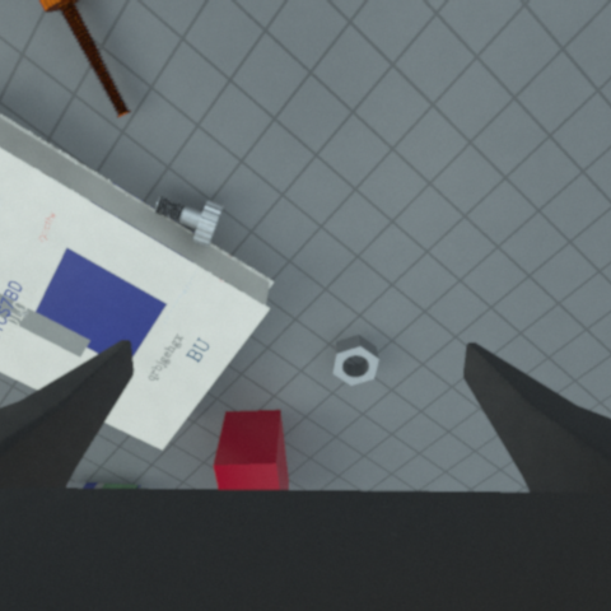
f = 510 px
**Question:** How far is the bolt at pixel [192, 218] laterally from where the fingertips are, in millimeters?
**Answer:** Left: 55 mm.

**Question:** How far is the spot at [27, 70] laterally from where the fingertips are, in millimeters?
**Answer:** Left: 131 mm.

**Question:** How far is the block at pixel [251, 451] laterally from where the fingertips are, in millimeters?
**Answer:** Left: 29 mm.

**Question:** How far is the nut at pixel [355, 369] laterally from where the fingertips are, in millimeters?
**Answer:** Right: 35 mm.

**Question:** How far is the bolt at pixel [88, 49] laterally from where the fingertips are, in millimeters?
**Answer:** Left: 95 mm.

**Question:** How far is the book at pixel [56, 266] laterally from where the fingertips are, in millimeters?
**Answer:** Left: 124 mm.

